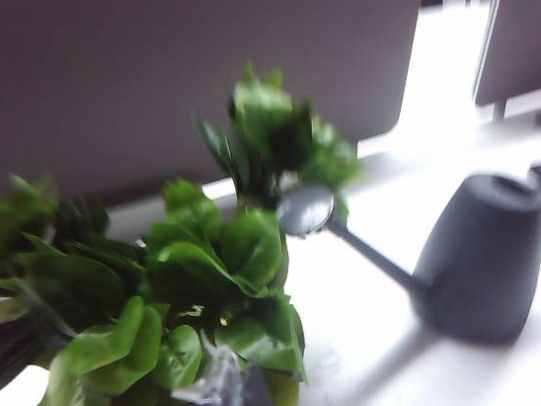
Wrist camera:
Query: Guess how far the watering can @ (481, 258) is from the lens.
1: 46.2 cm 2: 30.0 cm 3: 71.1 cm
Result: 1: 46.2 cm
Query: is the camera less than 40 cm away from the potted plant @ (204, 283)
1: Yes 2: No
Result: 1: Yes
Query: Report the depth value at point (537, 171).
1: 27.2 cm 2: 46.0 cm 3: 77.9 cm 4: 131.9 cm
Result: 3: 77.9 cm
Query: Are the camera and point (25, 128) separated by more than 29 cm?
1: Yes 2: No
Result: 1: Yes
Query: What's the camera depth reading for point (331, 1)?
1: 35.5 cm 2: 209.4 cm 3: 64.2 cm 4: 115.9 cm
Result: 3: 64.2 cm
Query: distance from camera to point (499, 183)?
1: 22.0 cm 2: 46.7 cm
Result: 2: 46.7 cm
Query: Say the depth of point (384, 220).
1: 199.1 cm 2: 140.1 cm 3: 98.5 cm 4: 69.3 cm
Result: 4: 69.3 cm
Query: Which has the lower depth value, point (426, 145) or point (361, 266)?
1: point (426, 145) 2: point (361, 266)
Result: 2: point (361, 266)
